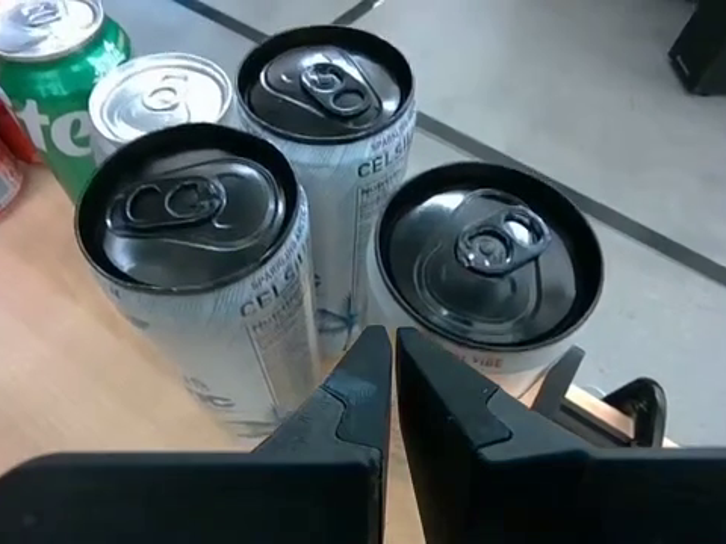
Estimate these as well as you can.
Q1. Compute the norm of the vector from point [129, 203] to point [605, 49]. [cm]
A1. 236.1cm.

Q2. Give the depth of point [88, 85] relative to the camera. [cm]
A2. 21.1cm.

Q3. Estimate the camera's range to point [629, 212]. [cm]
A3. 158.2cm.

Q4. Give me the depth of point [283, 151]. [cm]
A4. 13.6cm.

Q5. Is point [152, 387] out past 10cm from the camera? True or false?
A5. True.

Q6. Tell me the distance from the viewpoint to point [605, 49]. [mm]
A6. 2023mm.

